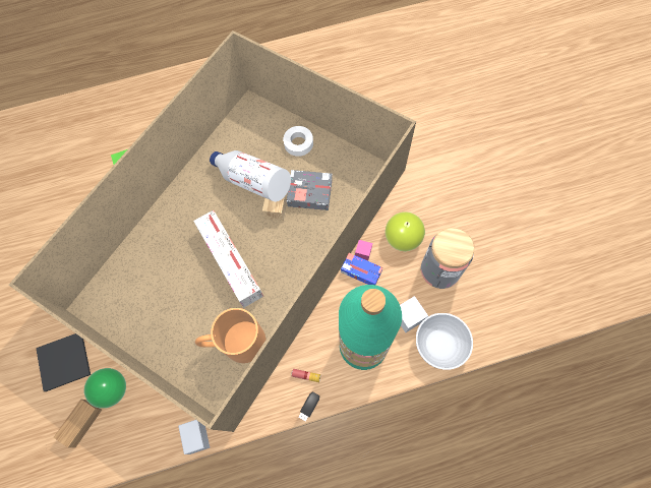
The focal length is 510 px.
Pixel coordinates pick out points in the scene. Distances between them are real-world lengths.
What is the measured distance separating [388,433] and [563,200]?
863mm

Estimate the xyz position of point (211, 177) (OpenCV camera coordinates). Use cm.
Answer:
(-23.7, -13.8, 105.2)

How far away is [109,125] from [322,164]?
479mm

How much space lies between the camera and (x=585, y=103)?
1.094 metres

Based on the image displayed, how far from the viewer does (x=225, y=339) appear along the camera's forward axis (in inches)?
36.38

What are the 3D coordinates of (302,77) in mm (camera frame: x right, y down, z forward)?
(-44, -317, 968)

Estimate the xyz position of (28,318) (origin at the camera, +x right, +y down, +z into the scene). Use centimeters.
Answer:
(-55.7, 14.1, 95.6)

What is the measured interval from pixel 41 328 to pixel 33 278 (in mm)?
161

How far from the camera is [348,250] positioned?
3.113 feet

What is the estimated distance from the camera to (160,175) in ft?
3.289

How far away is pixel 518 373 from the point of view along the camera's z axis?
1557 mm

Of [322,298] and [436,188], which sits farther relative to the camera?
[436,188]

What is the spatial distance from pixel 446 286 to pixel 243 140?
51.6 cm

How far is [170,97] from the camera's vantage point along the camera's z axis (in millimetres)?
1133

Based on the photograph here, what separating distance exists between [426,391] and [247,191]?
2.907ft

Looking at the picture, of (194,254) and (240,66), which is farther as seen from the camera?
(240,66)

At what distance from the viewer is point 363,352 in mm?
732

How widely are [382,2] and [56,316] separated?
6.106 ft

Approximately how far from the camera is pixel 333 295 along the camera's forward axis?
0.955 m

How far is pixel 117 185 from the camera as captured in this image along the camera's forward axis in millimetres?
904
